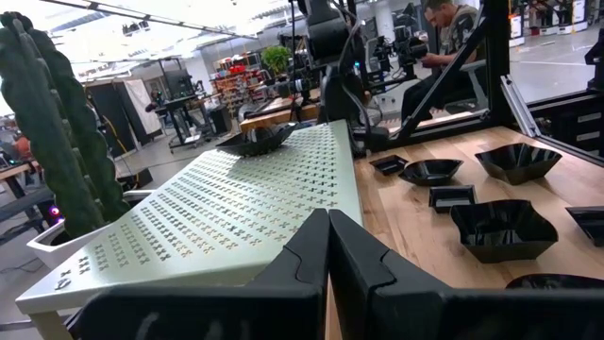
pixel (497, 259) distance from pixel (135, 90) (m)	5.50
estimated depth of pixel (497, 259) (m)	0.38
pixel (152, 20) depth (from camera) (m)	4.54
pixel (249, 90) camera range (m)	4.90
